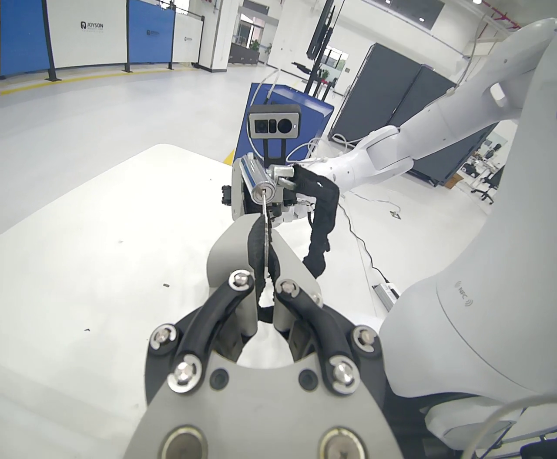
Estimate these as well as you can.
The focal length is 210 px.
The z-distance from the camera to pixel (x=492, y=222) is 10.2 inches.
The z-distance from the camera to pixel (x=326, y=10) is 66.5 inches.
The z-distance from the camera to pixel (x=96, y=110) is 82.1 inches.
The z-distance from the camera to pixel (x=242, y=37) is 212.2 inches.
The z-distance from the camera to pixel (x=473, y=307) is 10.0 inches.
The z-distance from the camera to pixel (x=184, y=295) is 14.1 inches.
